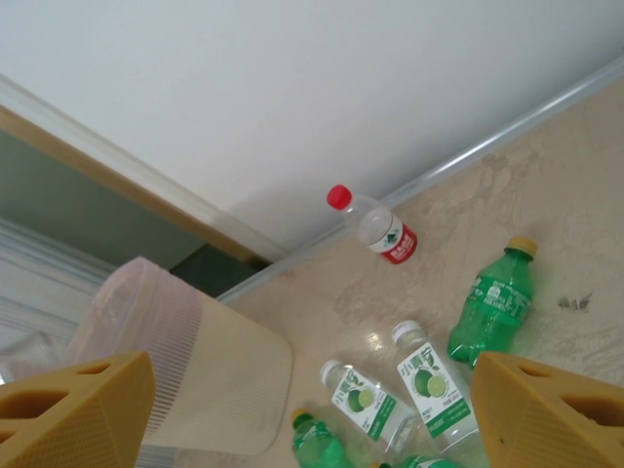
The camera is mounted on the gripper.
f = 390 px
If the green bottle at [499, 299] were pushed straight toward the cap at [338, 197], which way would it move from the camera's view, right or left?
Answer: Left.
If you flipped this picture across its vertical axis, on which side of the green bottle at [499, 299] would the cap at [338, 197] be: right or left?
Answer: Right.
